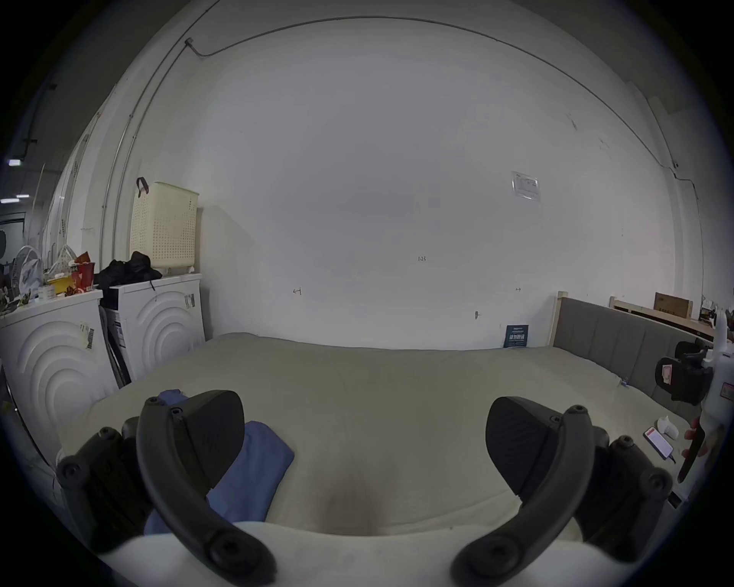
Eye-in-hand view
Prompt: Camera-to-spot at (271,214) range in cm? Leave out the unit.
Response: 105.8

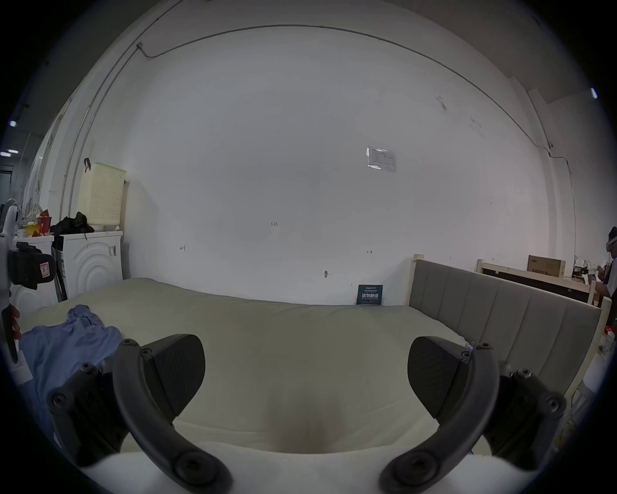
Prompt: Camera-to-spot at (196,357) range in cm? Leave out the unit.
Response: 7.1

